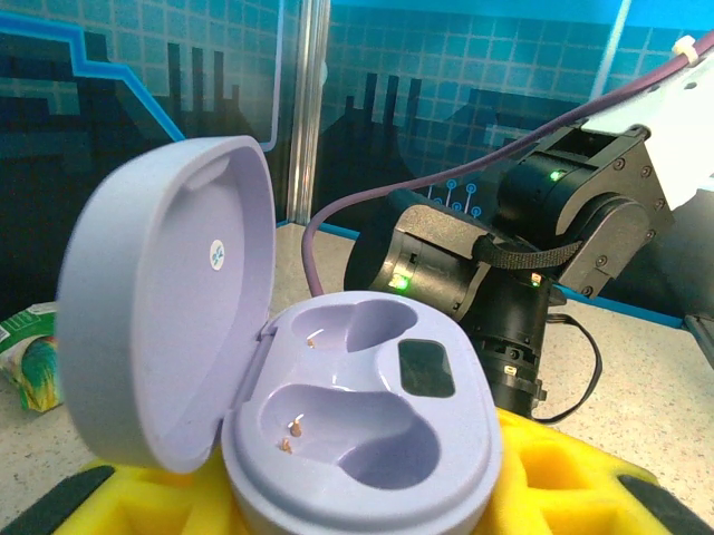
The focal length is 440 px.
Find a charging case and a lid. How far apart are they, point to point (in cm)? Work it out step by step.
Charging case: at (338, 443), depth ≈ 6.2 cm
Lid: at (170, 264), depth ≈ 6.5 cm
Gap in the image plane ≈ 3.6 cm
Depth gap = 6.5 − 6.2 = 0.3 cm
Distance = √(gap in the image plane² + depth gap²) = √(3.6² + 0.3²) = 3.6 cm
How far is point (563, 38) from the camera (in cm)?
65.9
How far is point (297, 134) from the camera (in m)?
0.865
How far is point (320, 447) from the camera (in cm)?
6.2
